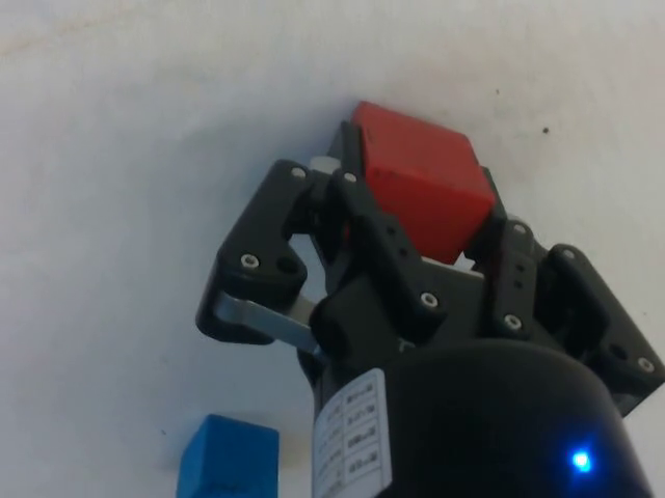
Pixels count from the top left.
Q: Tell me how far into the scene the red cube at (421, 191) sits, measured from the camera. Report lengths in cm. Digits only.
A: 21
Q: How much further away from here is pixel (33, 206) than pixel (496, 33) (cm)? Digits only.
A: 4
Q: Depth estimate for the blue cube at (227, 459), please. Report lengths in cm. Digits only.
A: 38
